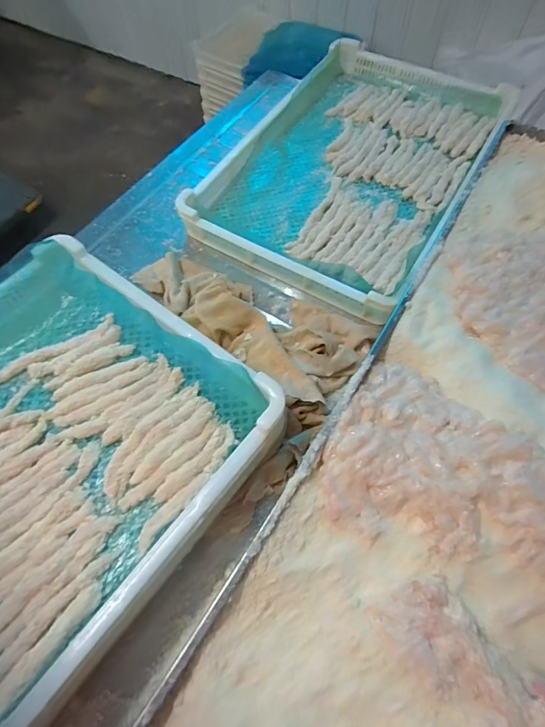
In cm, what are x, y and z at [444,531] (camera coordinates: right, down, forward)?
(17.0, 16.5, 40.2)

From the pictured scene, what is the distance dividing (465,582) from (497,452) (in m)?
0.129

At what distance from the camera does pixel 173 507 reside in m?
0.417

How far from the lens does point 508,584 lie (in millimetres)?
387

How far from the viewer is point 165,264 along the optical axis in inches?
25.24

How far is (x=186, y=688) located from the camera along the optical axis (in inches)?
14.27

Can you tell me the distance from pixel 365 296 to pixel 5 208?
5.765 ft

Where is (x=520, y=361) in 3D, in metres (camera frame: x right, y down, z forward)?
(0.294, -0.003, 0.485)

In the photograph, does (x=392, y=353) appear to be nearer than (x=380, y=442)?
No

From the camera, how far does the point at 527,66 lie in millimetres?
1376

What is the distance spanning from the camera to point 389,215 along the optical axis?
0.688 m

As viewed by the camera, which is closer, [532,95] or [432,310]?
[432,310]

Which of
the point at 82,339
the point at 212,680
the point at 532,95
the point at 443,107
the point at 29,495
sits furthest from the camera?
the point at 532,95

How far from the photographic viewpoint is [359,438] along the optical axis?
43.8cm

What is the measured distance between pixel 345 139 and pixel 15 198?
1534 millimetres

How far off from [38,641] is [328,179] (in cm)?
76.0

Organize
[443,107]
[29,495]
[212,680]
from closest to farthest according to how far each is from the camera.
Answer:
[212,680] < [29,495] < [443,107]

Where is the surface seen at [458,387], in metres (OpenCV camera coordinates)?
(0.216, 0.028, 0.475)

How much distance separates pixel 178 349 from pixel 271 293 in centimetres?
20.4

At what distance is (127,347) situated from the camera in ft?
1.670

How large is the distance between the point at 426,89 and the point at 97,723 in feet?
3.740

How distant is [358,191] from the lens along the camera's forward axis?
28.36 inches

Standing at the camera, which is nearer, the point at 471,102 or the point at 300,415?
the point at 300,415
